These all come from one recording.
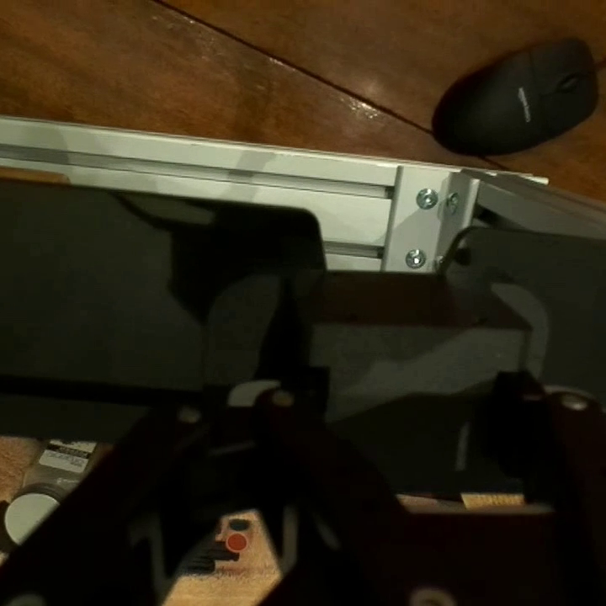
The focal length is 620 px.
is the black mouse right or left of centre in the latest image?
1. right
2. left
1
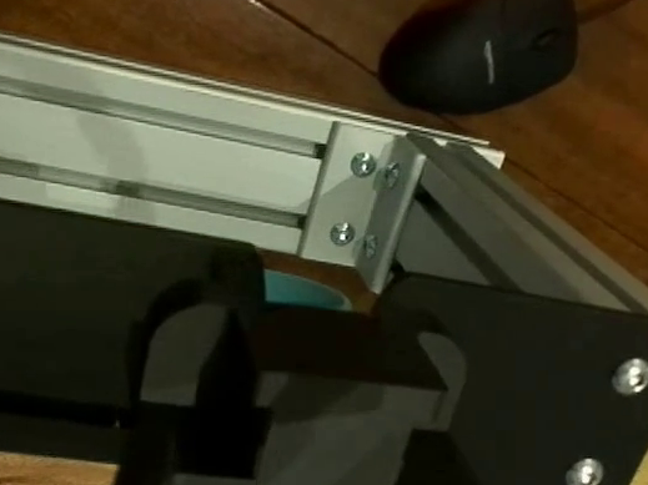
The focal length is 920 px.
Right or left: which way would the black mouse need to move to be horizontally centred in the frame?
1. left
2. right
1
